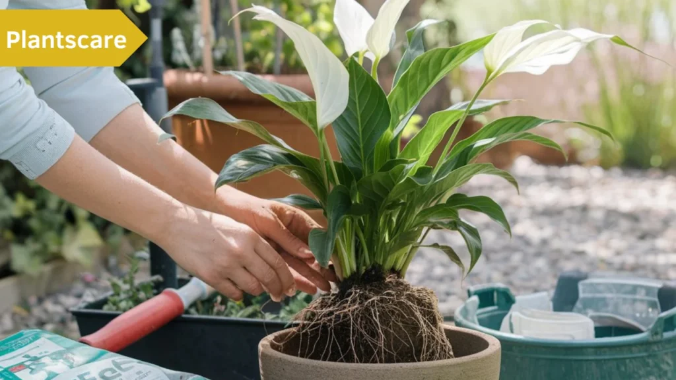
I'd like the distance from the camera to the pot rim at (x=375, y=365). Depth: 118 cm.
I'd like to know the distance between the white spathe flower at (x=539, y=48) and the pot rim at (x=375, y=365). It comes to 35 cm.
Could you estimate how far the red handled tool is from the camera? I'd estimate 153 cm.
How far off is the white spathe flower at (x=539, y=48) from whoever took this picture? The white spathe flower at (x=539, y=48) sits about 122 cm away.
